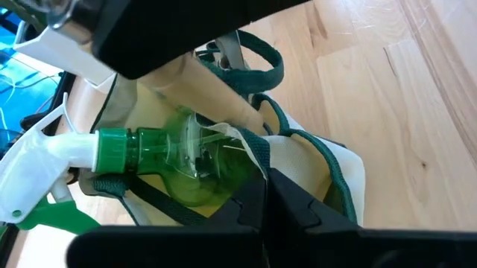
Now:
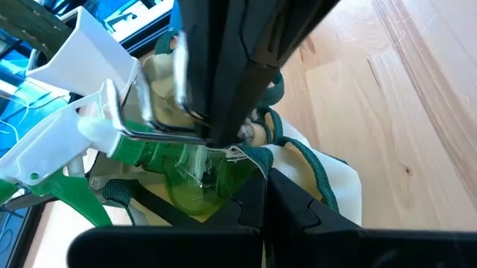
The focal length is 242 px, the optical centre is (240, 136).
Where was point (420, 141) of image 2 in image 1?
[438, 134]
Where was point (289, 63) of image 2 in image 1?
[298, 48]
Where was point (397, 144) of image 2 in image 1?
[413, 136]
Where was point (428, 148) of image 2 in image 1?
[446, 142]
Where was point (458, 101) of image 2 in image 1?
out of view
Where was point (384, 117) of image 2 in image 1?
[399, 108]
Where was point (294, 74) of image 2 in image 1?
[304, 60]
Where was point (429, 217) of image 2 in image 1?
[446, 213]
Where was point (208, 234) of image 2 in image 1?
on the gripper
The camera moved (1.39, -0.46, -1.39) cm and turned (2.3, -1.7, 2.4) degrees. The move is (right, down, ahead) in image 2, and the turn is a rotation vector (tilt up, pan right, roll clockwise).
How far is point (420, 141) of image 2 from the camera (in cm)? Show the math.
Same point in image 1: (438, 134)
Lens distortion: small
With the camera's turn undone = (438, 134) rotated by (-2.3, 1.7, -2.4) degrees = (450, 135)
Shift in x = 450 − 420 = 30 px
Pixels from centre = 450 − 240 = 210 px
Depth = (focal length × move right − pixels from centre × move ahead) ÷ shift = (242 × 1.39 − 210 × (-1.39)) ÷ 30 = (336.38 − (-291.9)) ÷ 30 = 628.28 ÷ 30 = 20.9 cm
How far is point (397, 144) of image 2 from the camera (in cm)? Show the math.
Same point in image 1: (413, 136)
Lens distortion: small
With the camera's turn undone = (413, 136) rotated by (-2.3, 1.7, -2.4) degrees = (424, 138)
Shift in x = 424 − 397 = 27 px
Pixels from centre = 424 − 240 = 184 px
Depth = (focal length × move right − pixels from centre × move ahead) ÷ shift = (242 × 1.39 − 184 × (-1.39)) ÷ 27 = (336.38 − (-255.76)) ÷ 27 = 592.14 ÷ 27 = 21.9 cm
